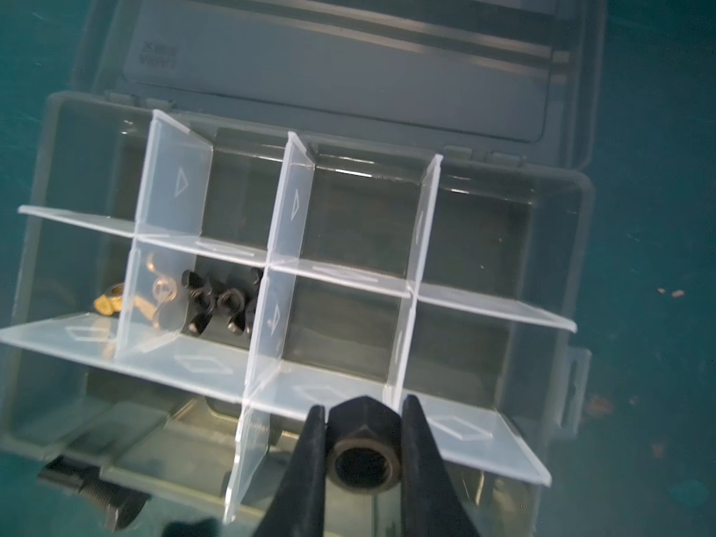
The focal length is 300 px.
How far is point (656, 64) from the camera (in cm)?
17.8
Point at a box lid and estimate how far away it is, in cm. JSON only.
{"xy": [470, 79], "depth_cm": 18.9}
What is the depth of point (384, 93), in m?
0.195
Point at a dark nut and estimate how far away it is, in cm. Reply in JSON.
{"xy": [363, 429], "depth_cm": 7.8}
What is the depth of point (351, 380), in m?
0.193
